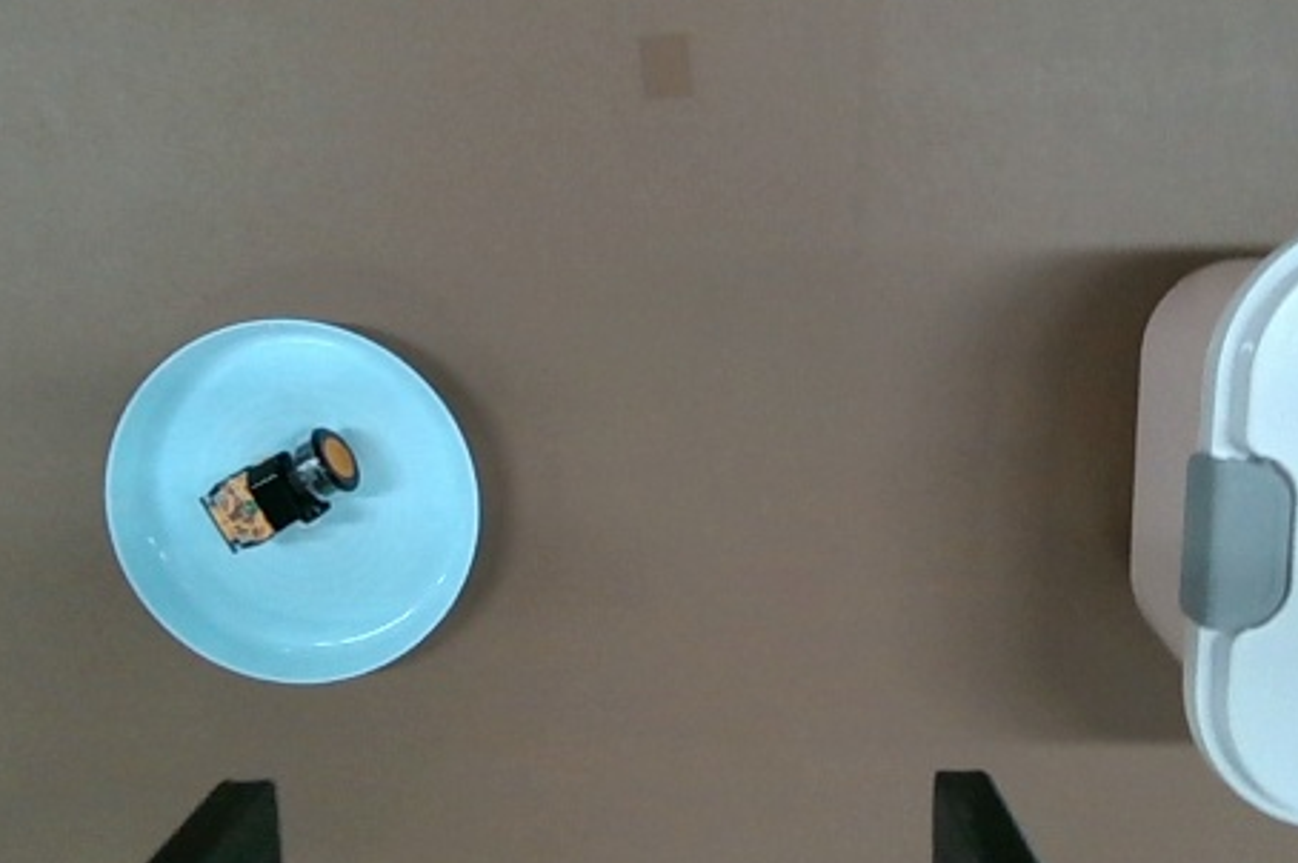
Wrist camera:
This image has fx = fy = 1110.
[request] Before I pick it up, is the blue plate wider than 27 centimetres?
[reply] nope
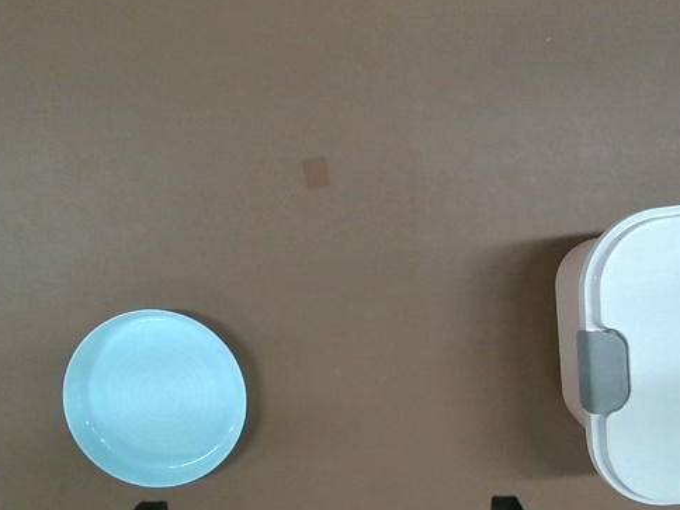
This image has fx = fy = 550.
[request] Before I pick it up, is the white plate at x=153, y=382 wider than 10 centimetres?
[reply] yep
